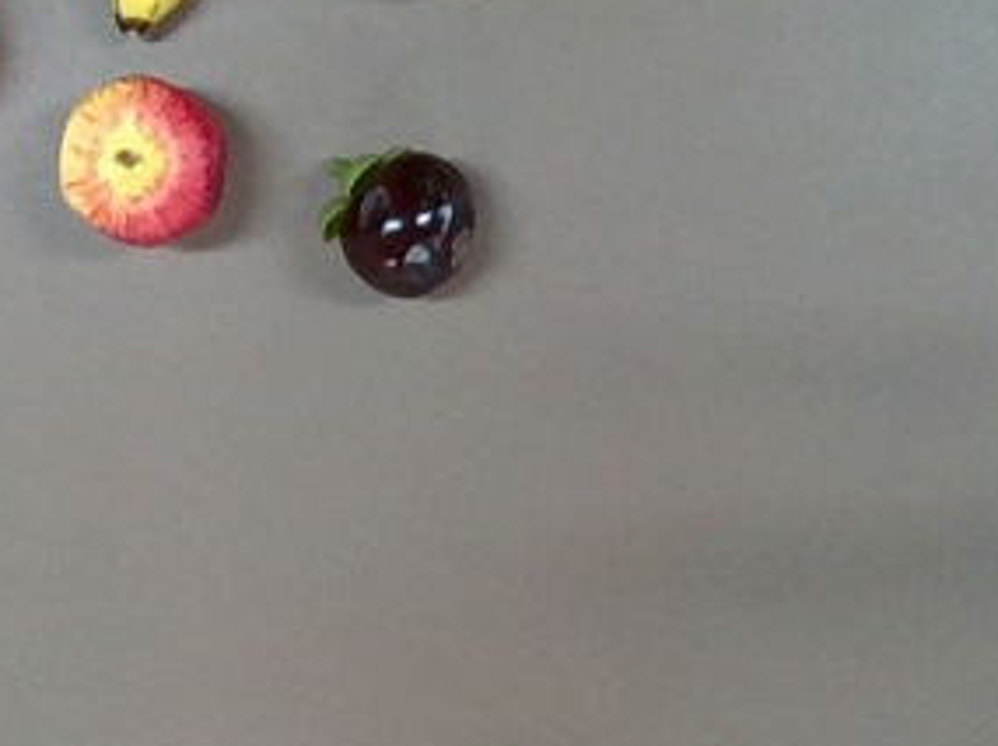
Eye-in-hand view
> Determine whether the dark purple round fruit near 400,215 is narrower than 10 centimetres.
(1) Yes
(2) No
(1)
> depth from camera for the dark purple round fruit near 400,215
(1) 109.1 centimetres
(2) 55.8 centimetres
(2)
